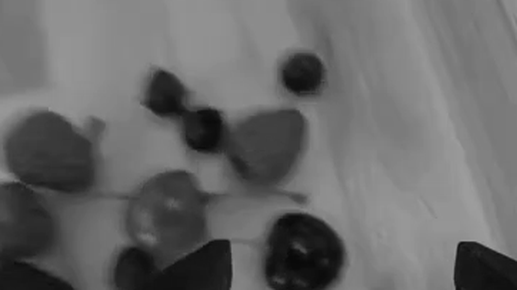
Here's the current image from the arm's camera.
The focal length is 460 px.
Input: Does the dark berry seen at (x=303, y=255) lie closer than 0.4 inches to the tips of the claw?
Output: no
